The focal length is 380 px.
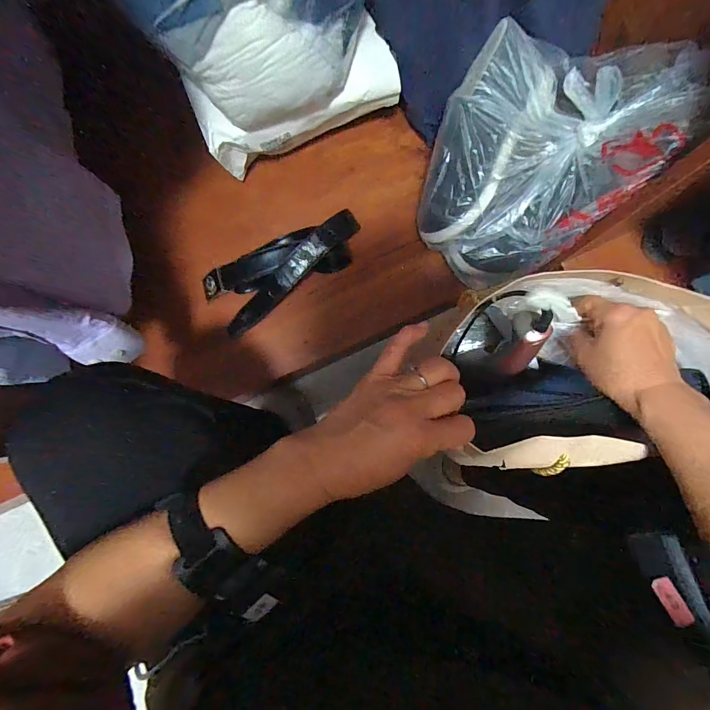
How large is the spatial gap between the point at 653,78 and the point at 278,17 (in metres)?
0.42

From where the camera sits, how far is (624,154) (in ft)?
1.31

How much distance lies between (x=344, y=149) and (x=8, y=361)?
520mm

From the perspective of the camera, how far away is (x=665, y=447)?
0.873 ft

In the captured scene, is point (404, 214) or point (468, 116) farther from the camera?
point (404, 214)

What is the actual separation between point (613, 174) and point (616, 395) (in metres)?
0.26

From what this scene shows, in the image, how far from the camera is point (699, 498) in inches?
9.55

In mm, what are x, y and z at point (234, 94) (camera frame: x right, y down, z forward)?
(-133, -288, 416)

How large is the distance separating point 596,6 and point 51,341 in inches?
28.62

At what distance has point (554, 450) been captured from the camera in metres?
0.31

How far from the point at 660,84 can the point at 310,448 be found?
54.8 cm

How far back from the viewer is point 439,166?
1.600ft

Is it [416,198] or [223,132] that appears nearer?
[223,132]

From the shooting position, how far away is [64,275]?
309mm

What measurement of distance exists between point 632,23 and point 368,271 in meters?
0.49

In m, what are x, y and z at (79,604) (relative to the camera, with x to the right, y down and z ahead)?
(-0.147, 0.133, 0.200)

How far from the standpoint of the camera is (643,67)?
1.460 ft

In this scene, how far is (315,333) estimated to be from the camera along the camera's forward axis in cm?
56.3

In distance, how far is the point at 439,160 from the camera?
490 mm

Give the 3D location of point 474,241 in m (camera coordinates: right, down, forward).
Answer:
(0.159, -0.152, 0.501)

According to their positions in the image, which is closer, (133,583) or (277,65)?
(133,583)

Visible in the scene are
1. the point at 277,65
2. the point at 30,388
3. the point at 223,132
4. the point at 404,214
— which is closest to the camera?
the point at 30,388

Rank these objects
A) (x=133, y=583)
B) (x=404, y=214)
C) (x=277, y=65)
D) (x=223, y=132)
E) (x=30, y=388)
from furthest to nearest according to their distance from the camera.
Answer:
(x=404, y=214)
(x=223, y=132)
(x=277, y=65)
(x=30, y=388)
(x=133, y=583)
